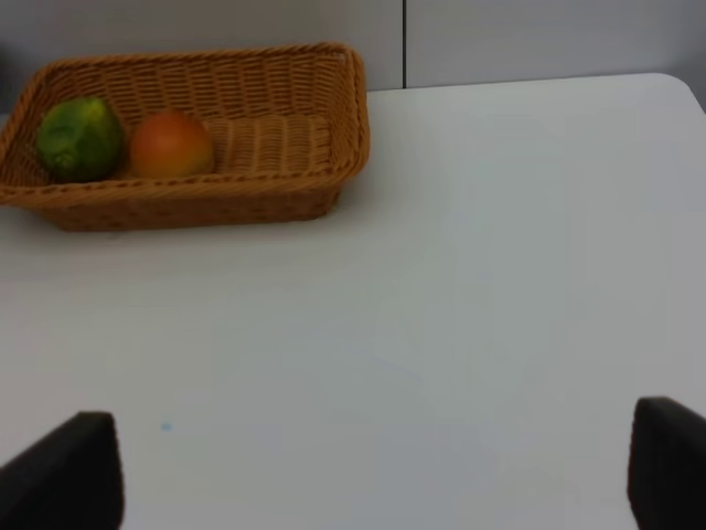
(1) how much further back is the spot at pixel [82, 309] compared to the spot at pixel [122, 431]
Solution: About 0.072m.
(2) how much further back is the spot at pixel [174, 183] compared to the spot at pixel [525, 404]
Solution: About 0.074m.
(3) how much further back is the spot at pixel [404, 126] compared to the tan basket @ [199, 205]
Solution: About 0.116m.
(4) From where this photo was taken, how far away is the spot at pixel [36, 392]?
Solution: About 0.449m.
